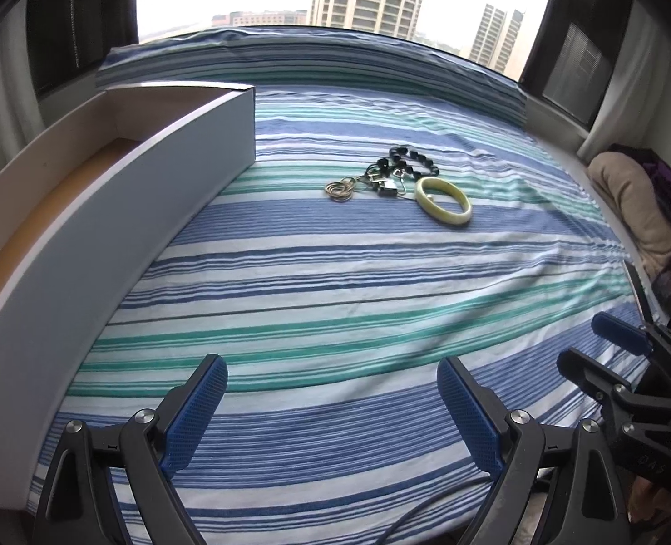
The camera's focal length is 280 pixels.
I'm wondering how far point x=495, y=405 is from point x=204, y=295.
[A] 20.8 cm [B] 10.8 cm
[A]
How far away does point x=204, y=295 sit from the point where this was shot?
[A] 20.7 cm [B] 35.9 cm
[A]
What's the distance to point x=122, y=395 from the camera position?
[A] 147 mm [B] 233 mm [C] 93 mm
[A]
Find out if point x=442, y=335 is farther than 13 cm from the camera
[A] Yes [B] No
[A]
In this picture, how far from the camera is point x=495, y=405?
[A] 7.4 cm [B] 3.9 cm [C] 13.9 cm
[A]
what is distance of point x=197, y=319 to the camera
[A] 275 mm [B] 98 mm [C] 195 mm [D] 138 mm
[C]
